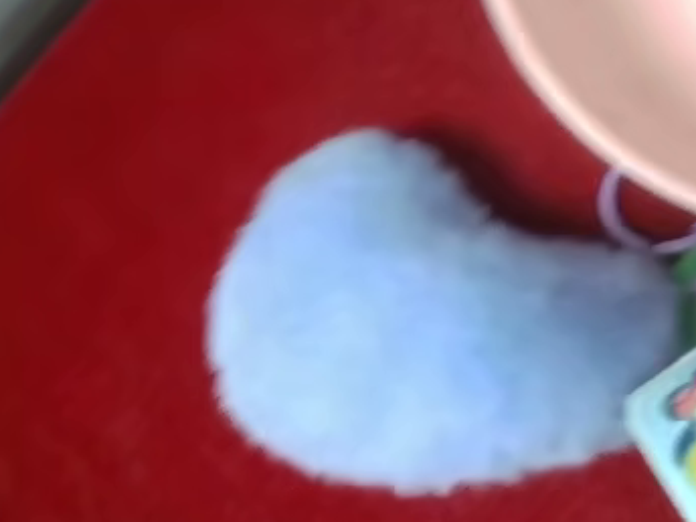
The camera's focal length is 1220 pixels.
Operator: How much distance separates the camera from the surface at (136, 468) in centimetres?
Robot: 31.2
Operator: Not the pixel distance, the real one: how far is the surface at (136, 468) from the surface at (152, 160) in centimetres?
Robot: 8.2
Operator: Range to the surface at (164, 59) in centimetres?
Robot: 33.9
